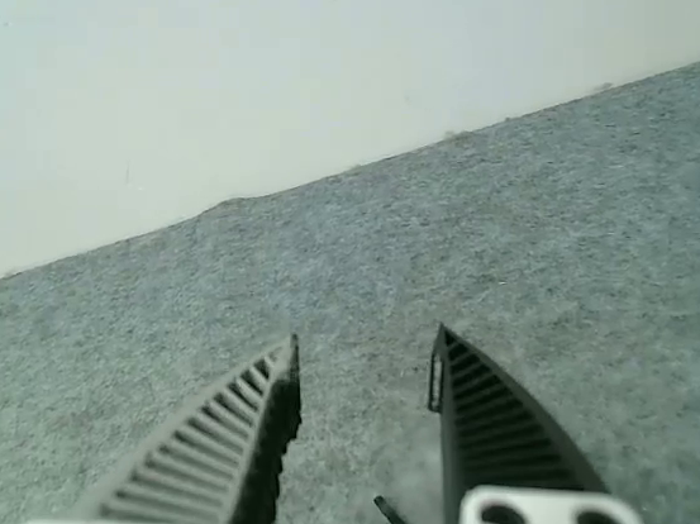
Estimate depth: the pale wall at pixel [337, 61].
41.1 cm

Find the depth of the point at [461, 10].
39.9 cm

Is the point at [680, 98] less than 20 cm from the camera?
no

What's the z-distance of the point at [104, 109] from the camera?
41.4 cm

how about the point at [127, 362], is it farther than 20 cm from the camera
yes

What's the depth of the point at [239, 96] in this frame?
41.8 cm

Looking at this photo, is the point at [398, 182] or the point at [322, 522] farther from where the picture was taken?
the point at [398, 182]

